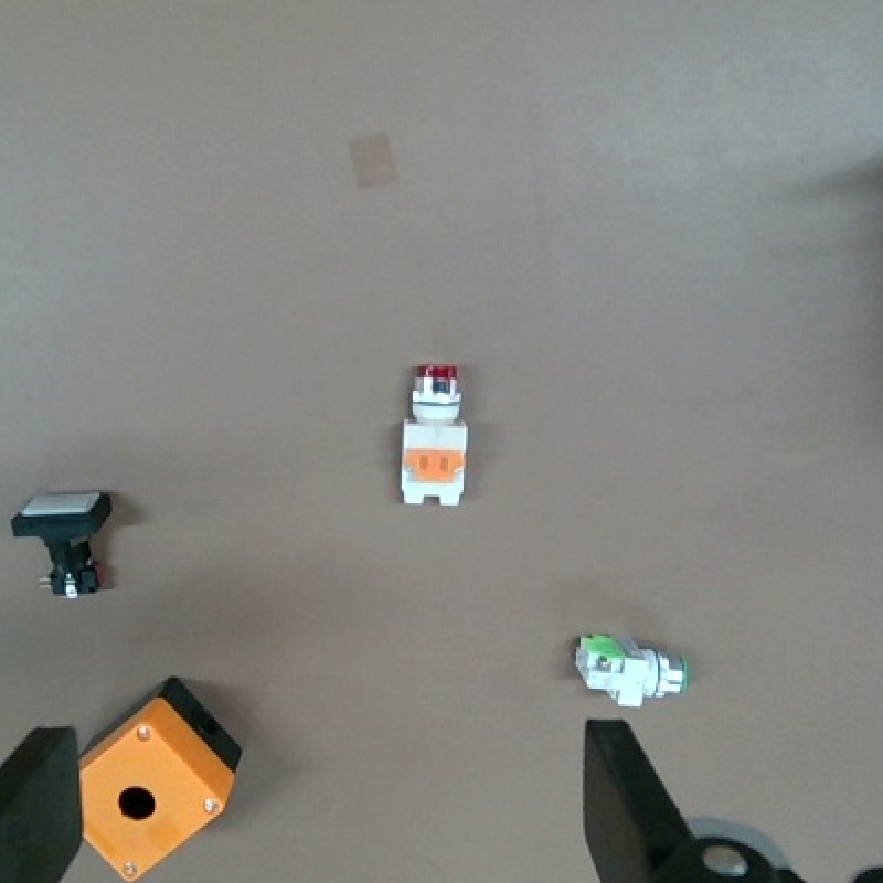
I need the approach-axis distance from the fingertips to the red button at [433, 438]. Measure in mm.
Approx. 344mm.
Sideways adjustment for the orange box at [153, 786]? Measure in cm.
Left by 12.8cm.
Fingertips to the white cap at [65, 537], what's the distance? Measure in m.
Approx. 0.382m.
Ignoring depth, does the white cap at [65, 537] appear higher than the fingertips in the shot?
Yes.
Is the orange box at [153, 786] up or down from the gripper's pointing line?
Down.
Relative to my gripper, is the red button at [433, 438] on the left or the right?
Right.
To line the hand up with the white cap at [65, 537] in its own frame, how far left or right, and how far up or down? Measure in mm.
Left by 181mm; down by 36mm.
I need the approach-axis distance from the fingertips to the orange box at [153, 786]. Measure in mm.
Approx. 315mm.
